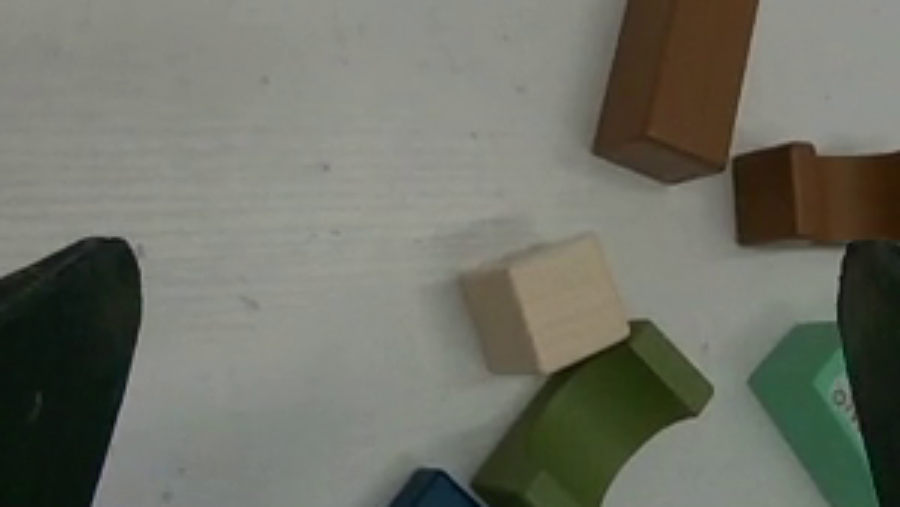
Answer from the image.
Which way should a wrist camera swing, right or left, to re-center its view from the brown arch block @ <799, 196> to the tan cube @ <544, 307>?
left
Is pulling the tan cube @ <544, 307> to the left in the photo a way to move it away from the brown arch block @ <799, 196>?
yes
